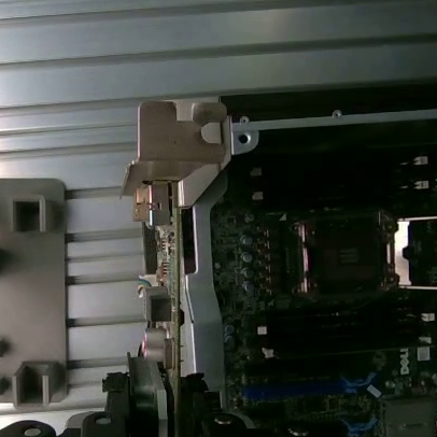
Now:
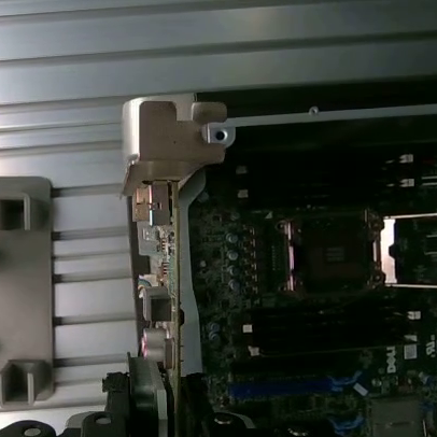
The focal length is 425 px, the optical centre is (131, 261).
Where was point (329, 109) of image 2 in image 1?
[351, 112]
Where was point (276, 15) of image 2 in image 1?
[289, 17]
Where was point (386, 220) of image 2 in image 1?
[401, 222]
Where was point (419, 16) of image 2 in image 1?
[433, 18]
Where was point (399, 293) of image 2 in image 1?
[413, 295]
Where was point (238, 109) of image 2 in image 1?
[262, 112]
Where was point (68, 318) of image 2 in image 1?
[81, 319]
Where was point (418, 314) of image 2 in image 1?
[432, 316]
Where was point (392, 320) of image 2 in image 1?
[405, 321]
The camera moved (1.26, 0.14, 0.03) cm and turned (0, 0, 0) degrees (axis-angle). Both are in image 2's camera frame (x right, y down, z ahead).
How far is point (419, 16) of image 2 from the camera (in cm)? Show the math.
Same point in image 1: (433, 18)
Lens distortion: small
Without the rotation = (433, 18) rotated by (0, 0, 0) degrees = (433, 18)
Shift in x = 433 - 419 = 14 px
Pixels from centre = 433 - 131 = 302 px
Depth = (focal length * move right - pixels from centre * move ahead) / shift = (425 * 1.26 - 302 * 0.03) / 14 = (535.5 - 9.06) / 14 = 526.44 / 14 = 37.6 cm
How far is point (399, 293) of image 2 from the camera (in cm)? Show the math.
Same point in image 1: (413, 295)
Lens distortion: small
Without the rotation = (413, 295) rotated by (0, 0, 0) degrees = (413, 295)
Shift in x = 413 - 399 = 14 px
Pixels from centre = 413 - 131 = 282 px
Depth = (focal length * move right - pixels from centre * move ahead) / shift = (425 * 1.26 - 282 * 0.03) / 14 = (535.5 - 8.46) / 14 = 527.04 / 14 = 37.6 cm
